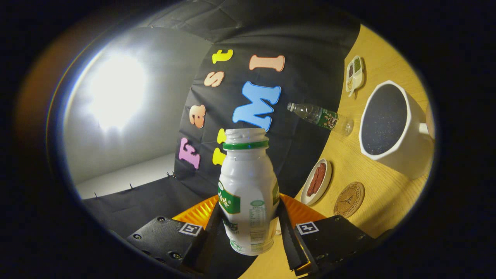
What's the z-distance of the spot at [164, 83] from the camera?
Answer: Looks like 94.8 cm.
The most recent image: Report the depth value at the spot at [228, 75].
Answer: Looks like 87.6 cm.
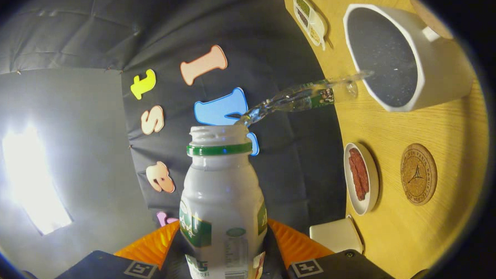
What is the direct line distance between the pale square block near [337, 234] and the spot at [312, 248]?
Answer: Roughly 46.6 cm.
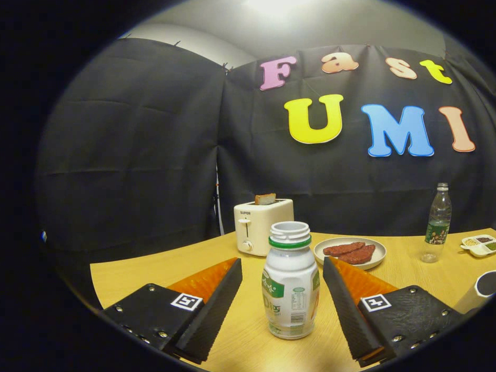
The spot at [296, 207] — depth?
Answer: The spot at [296, 207] sits about 80.2 cm away.
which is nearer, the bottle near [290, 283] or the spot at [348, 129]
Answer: The bottle near [290, 283], by the look of it.
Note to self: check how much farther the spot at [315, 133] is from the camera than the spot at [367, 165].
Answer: By about 14.6 cm.
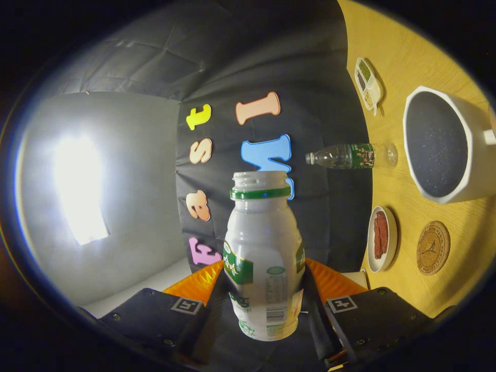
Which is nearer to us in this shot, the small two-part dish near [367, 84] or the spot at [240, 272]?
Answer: That would be the spot at [240, 272].
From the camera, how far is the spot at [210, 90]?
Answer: Roughly 92.8 cm from the viewpoint.
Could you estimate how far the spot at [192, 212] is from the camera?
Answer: Approximately 122.5 cm.
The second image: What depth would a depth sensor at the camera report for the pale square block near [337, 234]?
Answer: 41.2 cm from the camera.
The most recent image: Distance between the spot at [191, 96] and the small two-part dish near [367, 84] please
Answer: They're about 110.9 cm apart.
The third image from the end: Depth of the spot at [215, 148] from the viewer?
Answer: Roughly 9.0 cm.
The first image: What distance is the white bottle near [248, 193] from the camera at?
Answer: Around 8.9 cm.
